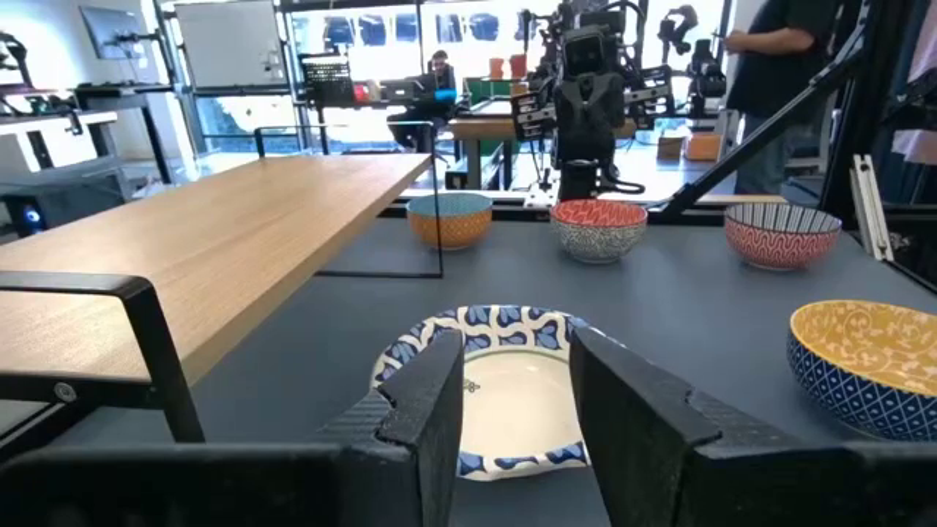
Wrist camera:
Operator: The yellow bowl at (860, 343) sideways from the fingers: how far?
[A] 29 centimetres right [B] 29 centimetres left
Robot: A
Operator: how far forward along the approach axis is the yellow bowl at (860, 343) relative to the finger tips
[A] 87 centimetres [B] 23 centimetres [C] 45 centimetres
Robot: B
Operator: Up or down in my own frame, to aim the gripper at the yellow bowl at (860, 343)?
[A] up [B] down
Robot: B
